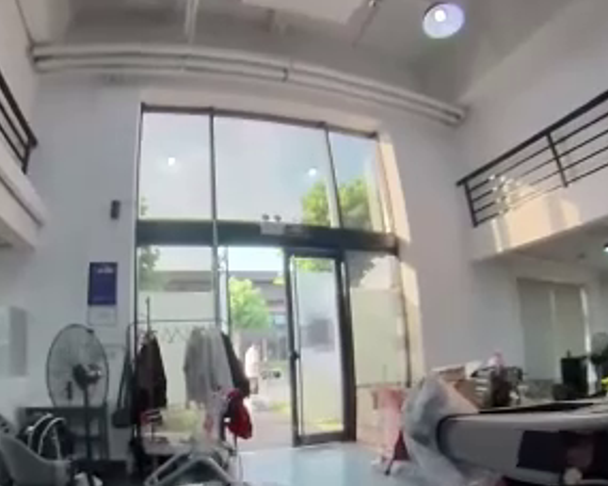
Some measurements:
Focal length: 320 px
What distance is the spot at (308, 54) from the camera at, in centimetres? It's 473.5 cm away.
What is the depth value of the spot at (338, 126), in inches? Its depth is about 201.1 in.
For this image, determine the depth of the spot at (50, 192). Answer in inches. About 112.0 in from the camera.
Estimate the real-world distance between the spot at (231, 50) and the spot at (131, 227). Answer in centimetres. Approximately 255.3 cm.
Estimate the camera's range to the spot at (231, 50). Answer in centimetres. Somewhere near 389.2 cm.
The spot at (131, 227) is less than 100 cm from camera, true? no
